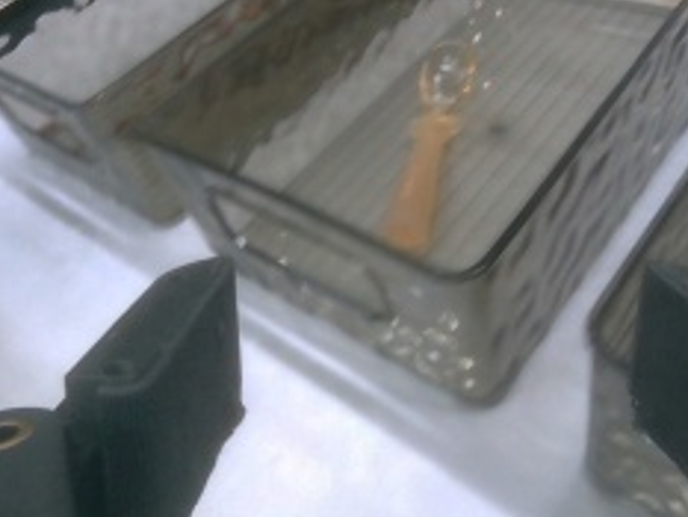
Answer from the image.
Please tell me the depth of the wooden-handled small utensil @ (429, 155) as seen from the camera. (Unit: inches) I'd estimate 11.5 in.
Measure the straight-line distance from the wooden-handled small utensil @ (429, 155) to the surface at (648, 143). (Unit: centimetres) ~9.3 cm
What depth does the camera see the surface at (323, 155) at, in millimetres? Approximately 328 mm.
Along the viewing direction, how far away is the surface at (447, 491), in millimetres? Its depth is about 207 mm.
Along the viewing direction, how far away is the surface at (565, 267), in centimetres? Depth: 21.8 cm.
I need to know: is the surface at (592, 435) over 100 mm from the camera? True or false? true
